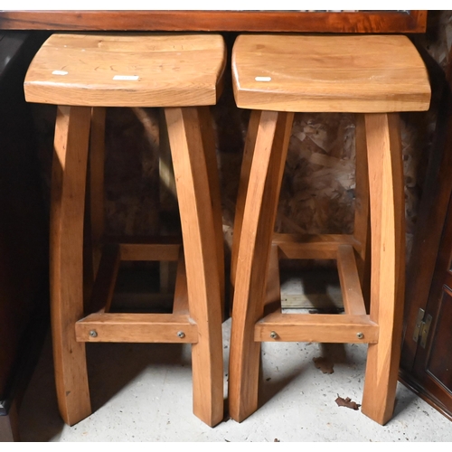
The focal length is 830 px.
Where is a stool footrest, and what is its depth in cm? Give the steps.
Position in the image: (316, 328)
Endpoints: (254, 327), (378, 329)
Size in pixels = √((378 − 254)² + (329 − 327)²) = 124 px
True size ≈ 29.2 cm
Depth = focal length × true size ÷ size in pixels = 830 × 29.2 ÷ 124 = 195.5 cm
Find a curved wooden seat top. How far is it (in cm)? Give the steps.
Position in the image: (127, 70)
Endpoints: (26, 75), (223, 68)
Size in pixels = √((223 − 26)² + (75 − 68)²) = 197 px
True size ≈ 40.3 cm
Depth = focal length × true size ÷ size in pixels = 830 × 40.3 ÷ 197 = 169.8 cm
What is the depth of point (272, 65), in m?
1.732
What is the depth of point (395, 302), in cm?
190.1
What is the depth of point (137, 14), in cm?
192.2
